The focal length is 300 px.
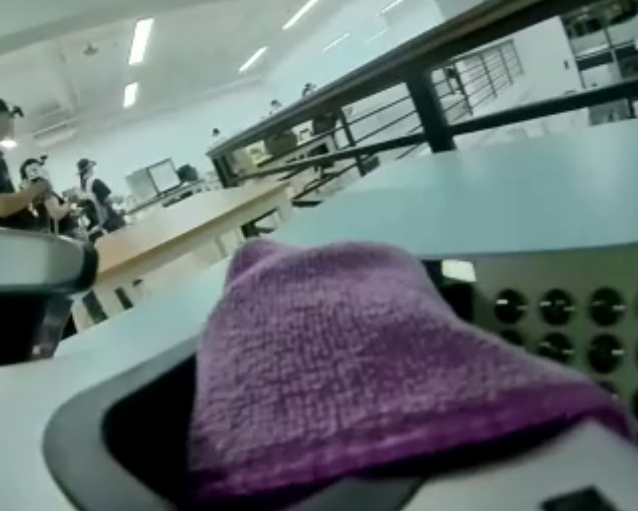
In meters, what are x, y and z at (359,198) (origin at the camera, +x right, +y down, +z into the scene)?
(0.082, -0.111, 0.611)

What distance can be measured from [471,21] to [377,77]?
0.287m

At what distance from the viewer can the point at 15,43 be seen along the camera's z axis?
0.912m

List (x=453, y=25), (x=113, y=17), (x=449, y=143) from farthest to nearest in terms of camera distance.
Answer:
(x=113, y=17)
(x=449, y=143)
(x=453, y=25)

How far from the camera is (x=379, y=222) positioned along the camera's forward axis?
1.561 ft

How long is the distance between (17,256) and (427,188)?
0.542m

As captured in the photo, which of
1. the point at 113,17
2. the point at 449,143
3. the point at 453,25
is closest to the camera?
the point at 453,25

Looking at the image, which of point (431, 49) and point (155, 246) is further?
point (155, 246)

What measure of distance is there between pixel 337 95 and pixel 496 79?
17.685ft

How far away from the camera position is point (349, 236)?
46.7cm

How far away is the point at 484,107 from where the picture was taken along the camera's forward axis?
13.788 feet

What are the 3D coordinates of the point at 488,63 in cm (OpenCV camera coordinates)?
(304.8, -299.0, 436.7)

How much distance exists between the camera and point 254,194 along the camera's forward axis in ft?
3.672

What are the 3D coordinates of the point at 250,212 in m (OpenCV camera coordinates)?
(-0.239, -0.148, 1.054)

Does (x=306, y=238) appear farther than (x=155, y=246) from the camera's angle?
No

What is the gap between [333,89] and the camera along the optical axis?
84.2 cm

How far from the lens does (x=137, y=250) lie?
2.904ft

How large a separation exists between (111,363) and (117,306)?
62.0 cm

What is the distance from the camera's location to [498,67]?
15.009 ft

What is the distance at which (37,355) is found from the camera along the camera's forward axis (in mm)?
122

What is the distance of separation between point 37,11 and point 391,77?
77.92 inches

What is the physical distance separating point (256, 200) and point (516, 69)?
6.432 m
